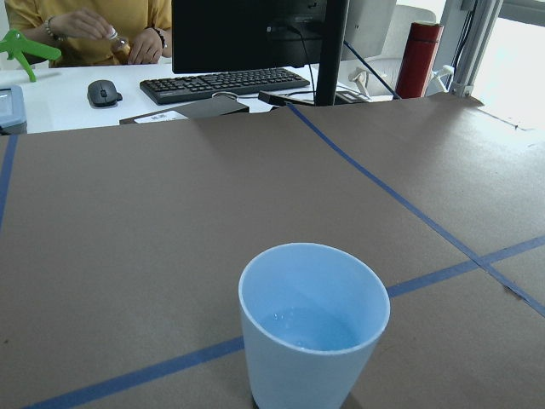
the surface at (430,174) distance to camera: 514 mm
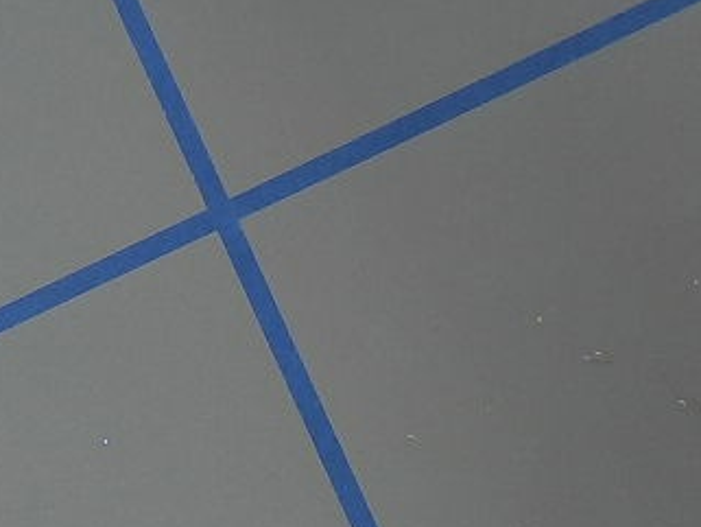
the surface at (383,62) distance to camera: 436 mm
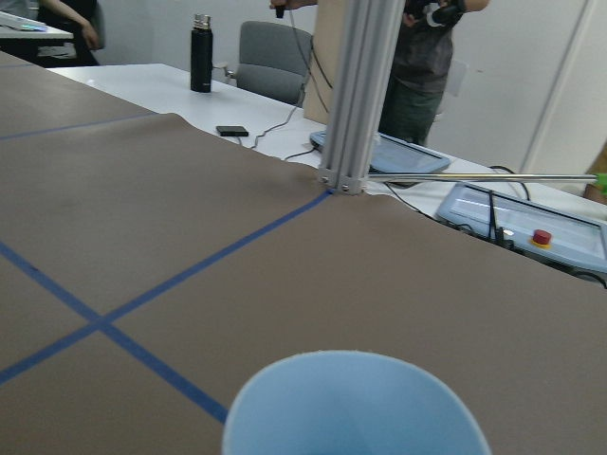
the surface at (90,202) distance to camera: 497 mm
